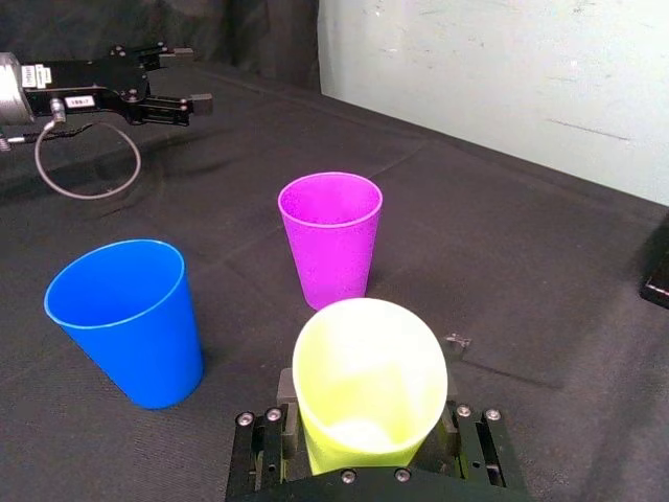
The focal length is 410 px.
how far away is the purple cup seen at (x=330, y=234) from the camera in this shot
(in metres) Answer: 0.231 m or so.
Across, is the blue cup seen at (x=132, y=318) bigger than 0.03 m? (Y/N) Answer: Y
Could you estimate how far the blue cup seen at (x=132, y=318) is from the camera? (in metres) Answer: Looks like 0.175 m.
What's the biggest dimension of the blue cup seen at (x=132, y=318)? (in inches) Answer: I'd guess 3.5 in.
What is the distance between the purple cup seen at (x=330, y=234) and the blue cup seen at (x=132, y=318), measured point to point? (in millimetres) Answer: ~108 mm
